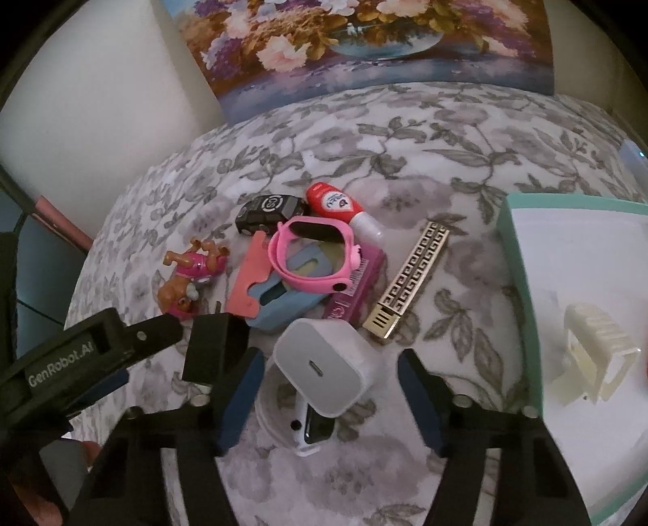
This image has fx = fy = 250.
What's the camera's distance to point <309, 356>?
About 9.9 cm.

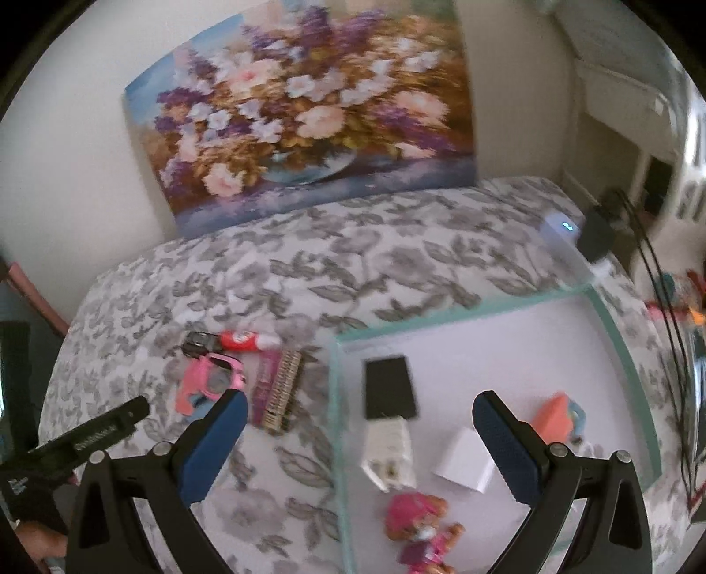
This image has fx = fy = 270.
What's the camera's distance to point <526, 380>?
About 20.8 cm.

